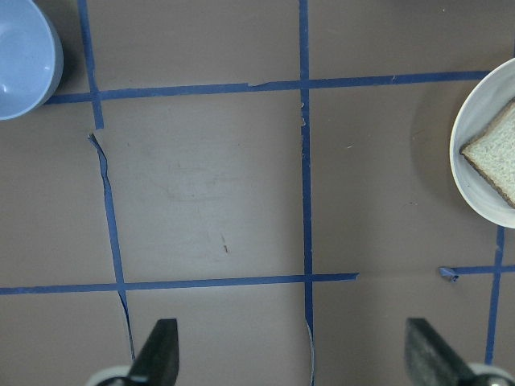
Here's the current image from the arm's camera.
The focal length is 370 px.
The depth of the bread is 42.1 centimeters.
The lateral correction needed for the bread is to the right.
